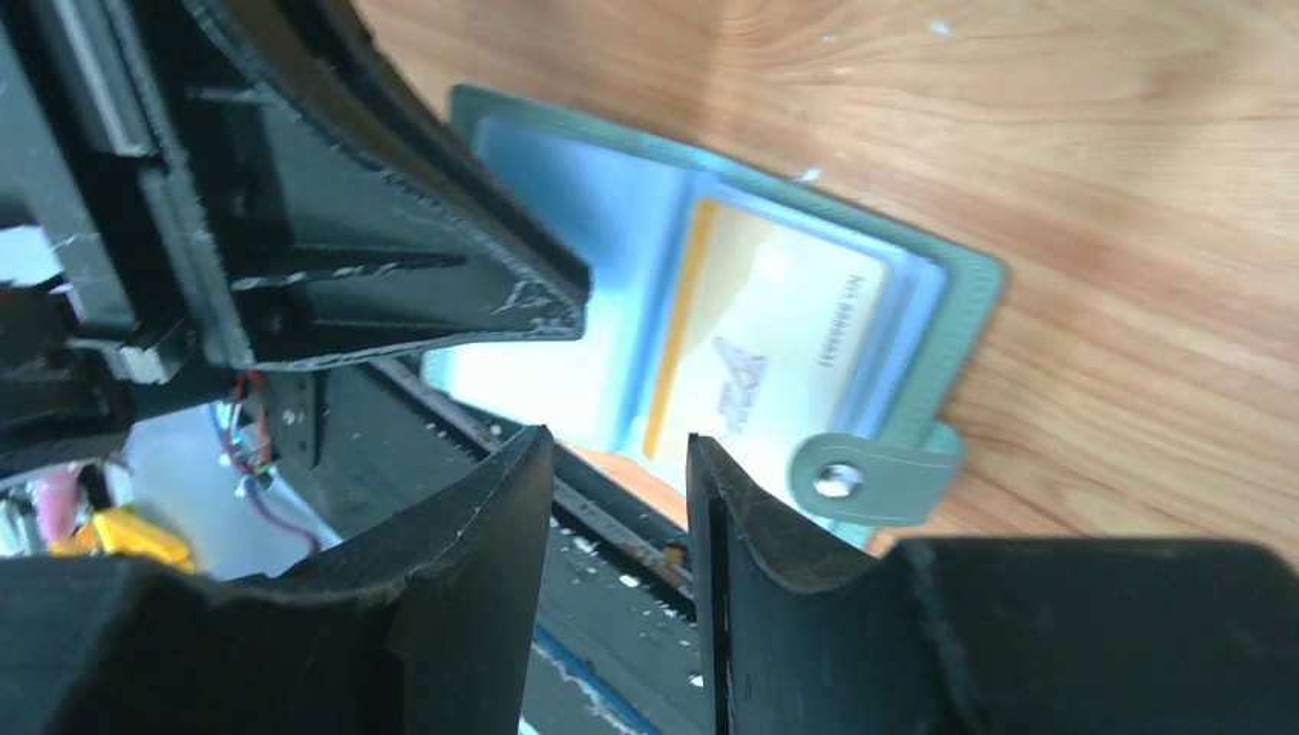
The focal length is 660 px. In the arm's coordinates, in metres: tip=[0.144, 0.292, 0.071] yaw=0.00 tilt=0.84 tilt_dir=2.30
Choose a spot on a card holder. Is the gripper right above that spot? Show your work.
Card holder: pixel (705, 238)
Where the gripper would land: (724, 387)
Offset right in the picture ≈ -0.006 m
Offset up in the picture ≈ 0.041 m
Picture right, in the arm's axes = (cos(yaw), sin(yaw)) = (cos(0.00), sin(0.00)) = (1.000, 0.000)
Picture up, in the arm's axes = (-sin(yaw), cos(yaw)) = (0.000, 1.000)
Move = offset right * picture right + offset up * picture up = -0.006 * (1.000, 0.000) + 0.041 * (0.000, 1.000) = (-0.006, 0.041) m
New position = tip + move = (0.144, 0.292) + (-0.006, 0.041) = (0.138, 0.333) m
Length of the move = sqrt((-0.006)^2 + 0.041^2) = 0.041 m
Lined up (within 0.02 m)? 0.041 >= 0.02, so no
